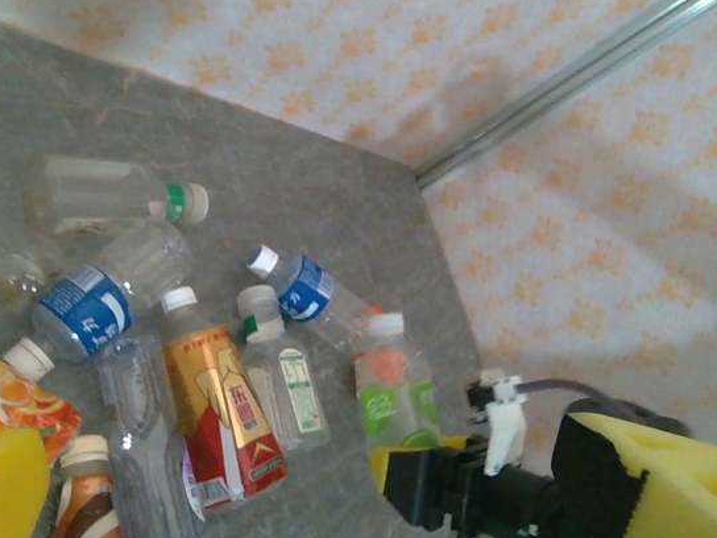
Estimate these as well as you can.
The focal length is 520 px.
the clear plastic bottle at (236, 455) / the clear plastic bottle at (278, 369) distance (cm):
9.4
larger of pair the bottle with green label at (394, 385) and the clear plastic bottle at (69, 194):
clear plastic bottle
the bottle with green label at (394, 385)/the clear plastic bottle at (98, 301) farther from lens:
bottle with green label
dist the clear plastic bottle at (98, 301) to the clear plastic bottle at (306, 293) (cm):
22.4
